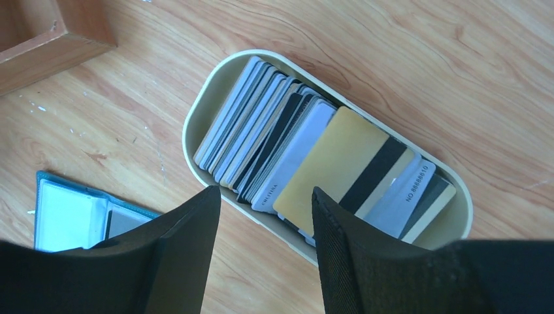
### I want to know how far the cream oval tray @ x=196, y=118 is from the camera. (in mm)
195 mm, roughly.

### If I'm looking through this camera, how far away is the spot at x=203, y=243? (in mm)
Close to 115 mm.

### Camera distance of the spot at x=68, y=127? (in mm)
That's 268 mm.

### Depth order question: does the spot at x=101, y=206 come after the spot at x=490, y=193 going away from the camera? Return a boolean.
true

### The cream oval tray @ x=196, y=118 to the spot at x=490, y=193, how far? (in mm)
Somewhere around 215 mm.

### distance camera the spot at x=279, y=248
(in mm)
Close to 241 mm.

